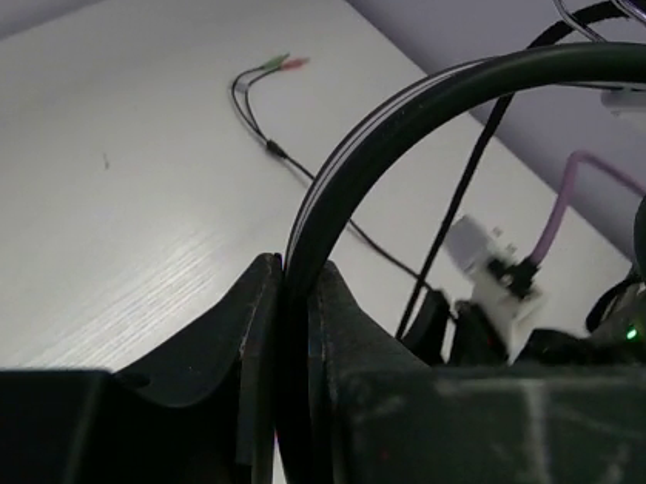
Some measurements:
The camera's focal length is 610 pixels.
[request] Let me know the depth of the point at (515, 299). Roughly is fine.
[reply] 34cm
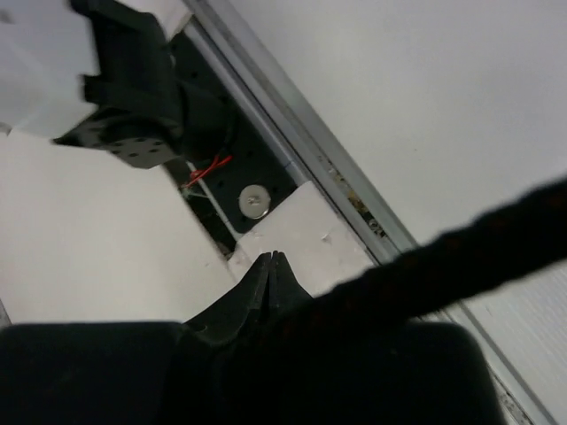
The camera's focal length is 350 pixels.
[request] Let me know the depth of the point at (93, 282). Roughly is fine.
[reply] 42cm
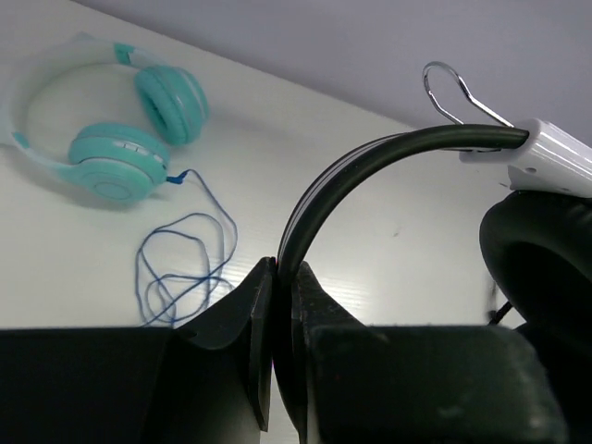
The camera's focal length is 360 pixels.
[request] Let me know the depth of the black headband at pixel (370, 162). Roughly is fine.
[reply] 13cm
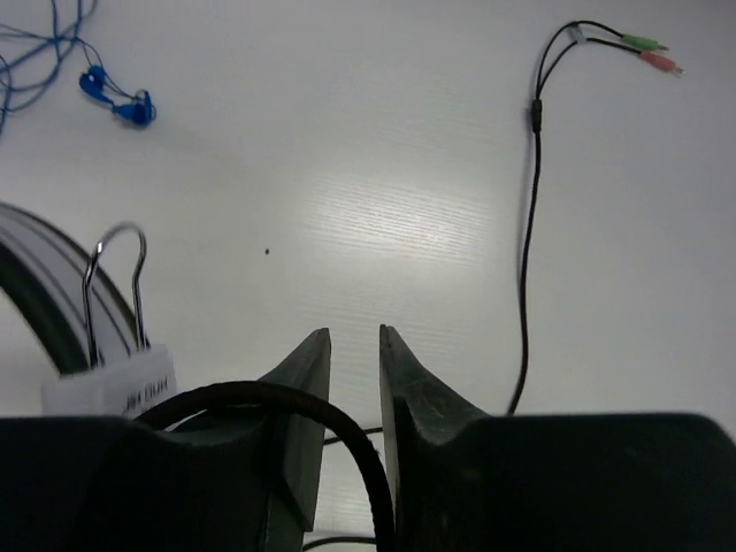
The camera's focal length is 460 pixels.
[request] Let me know the depth of the point at (557, 257). Roughly is fine.
[reply] 40cm
